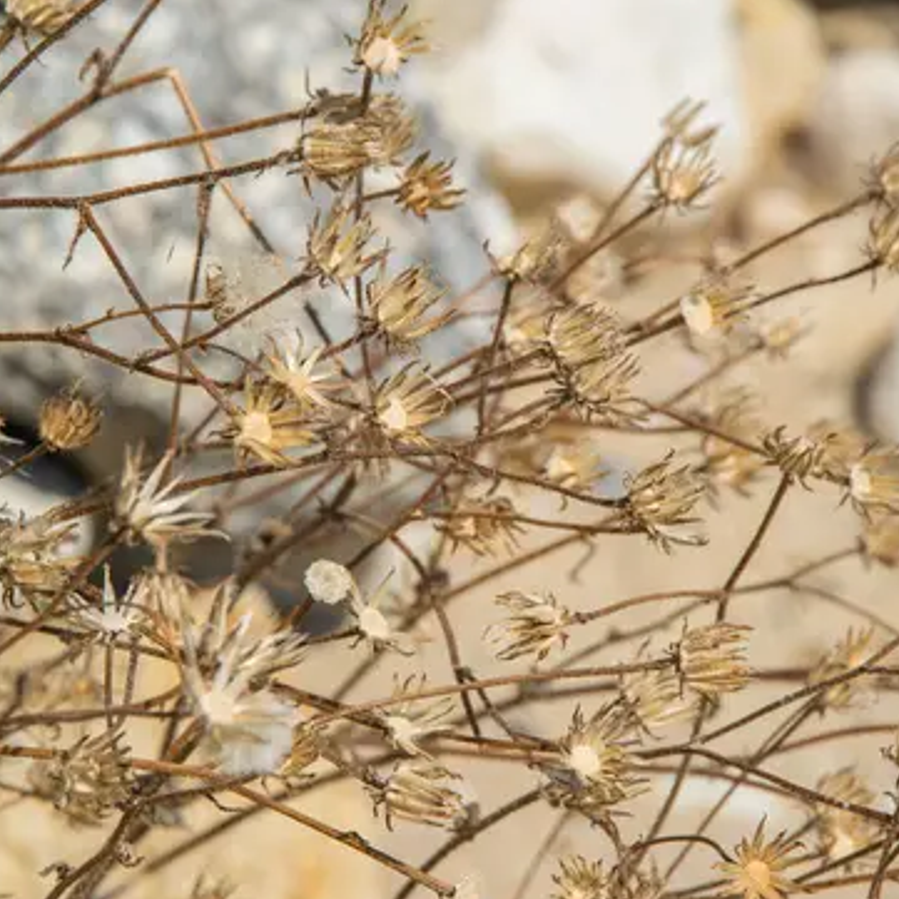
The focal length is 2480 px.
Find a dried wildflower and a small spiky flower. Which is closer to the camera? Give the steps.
Dried wildflower: at (242, 698), depth ~ 29.5 cm
Small spiky flower: at (354, 135), depth ~ 32.7 cm
Compare the depths: 29.5 < 32.7
Closer to the camera: dried wildflower
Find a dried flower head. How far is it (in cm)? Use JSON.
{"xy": [158, 506], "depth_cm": 30.1}
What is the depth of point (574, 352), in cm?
33.4
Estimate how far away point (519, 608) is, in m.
0.331
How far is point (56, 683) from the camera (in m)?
0.413
